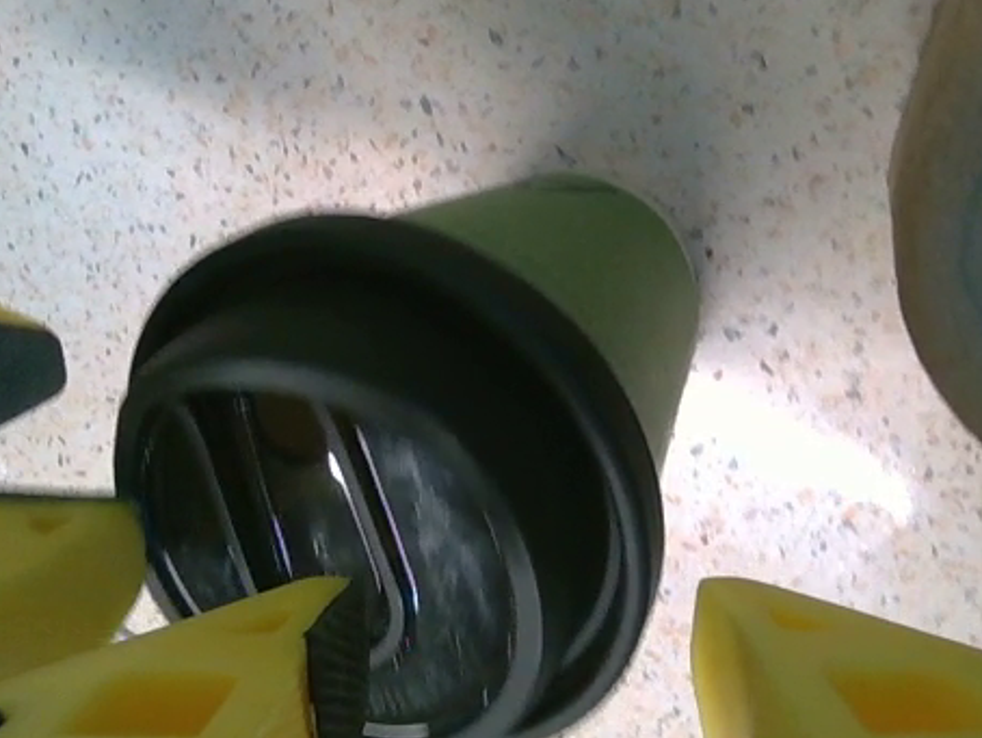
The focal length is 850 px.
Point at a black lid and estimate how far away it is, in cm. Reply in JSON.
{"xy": [362, 403], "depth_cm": 9.8}
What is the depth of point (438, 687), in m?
0.11
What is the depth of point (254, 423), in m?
0.11
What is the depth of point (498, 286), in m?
0.11
